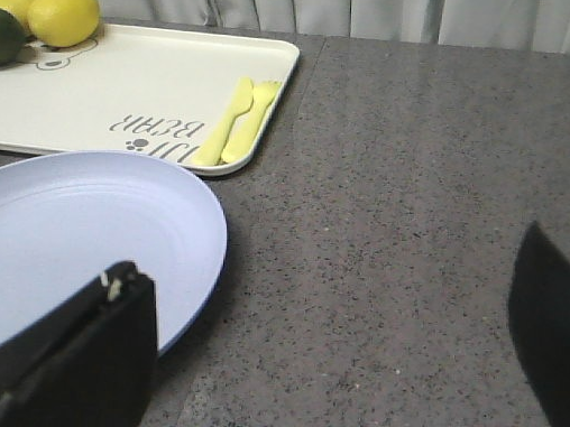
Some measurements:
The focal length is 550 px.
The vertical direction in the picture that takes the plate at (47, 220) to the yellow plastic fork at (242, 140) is up.
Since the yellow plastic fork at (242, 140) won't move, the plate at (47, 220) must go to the right in the image to meet it.
